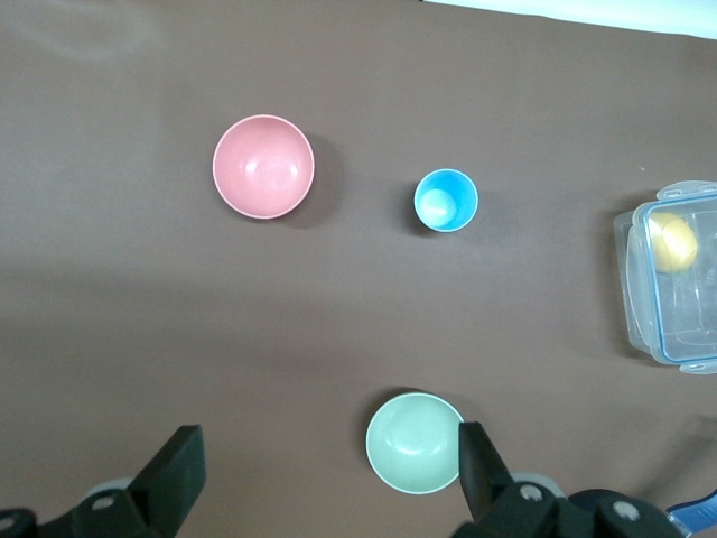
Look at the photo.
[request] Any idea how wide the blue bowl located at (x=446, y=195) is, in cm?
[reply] 8.2 cm
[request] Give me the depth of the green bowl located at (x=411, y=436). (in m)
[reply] 0.617 m
